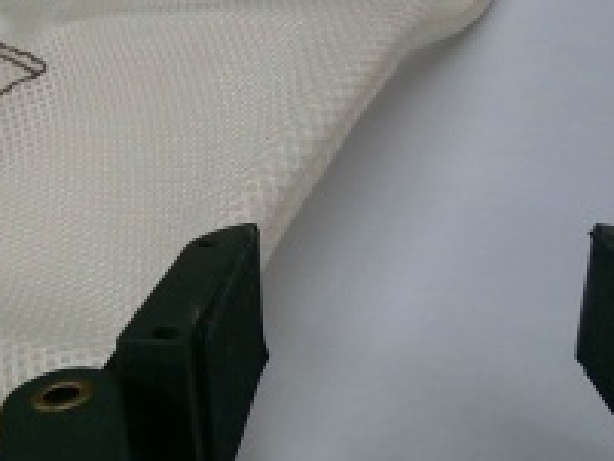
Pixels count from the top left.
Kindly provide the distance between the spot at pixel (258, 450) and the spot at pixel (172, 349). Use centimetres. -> 11.5 centimetres.
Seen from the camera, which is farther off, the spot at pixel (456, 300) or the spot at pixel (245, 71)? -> The spot at pixel (245, 71).
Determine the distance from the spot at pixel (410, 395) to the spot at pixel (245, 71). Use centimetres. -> 12.9 centimetres.
